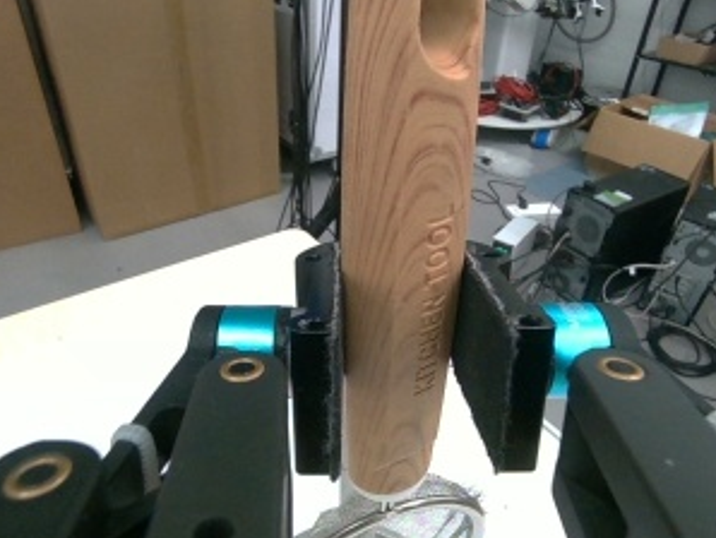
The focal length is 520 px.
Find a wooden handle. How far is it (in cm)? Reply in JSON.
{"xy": [409, 219], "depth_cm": 8.6}
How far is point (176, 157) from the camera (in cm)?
191.5
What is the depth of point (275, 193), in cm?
225.9
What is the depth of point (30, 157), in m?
1.71
